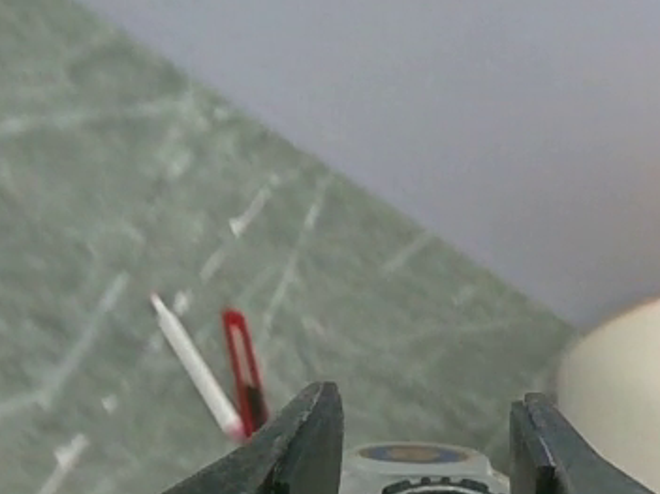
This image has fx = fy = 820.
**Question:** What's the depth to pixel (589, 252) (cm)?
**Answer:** Close to 59.8 cm.

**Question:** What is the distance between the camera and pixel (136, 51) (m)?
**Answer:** Maybe 0.651 m.

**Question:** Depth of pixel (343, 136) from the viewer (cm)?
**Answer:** It's roughly 63.3 cm from the lens.

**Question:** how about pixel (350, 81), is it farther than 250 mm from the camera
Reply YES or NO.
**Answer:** YES

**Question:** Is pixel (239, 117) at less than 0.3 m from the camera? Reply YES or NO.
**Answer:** NO

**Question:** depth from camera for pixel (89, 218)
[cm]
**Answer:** The depth is 57.2 cm.

